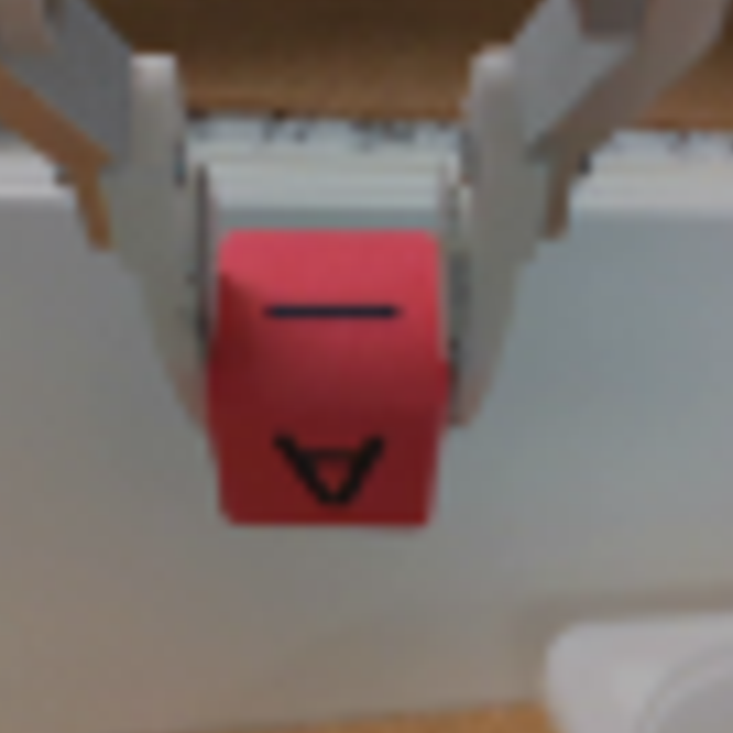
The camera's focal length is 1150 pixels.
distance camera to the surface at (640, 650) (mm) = 415
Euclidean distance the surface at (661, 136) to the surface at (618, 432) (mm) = 115
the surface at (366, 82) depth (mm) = 457
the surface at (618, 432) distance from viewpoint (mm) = 448
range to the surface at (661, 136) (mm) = 440
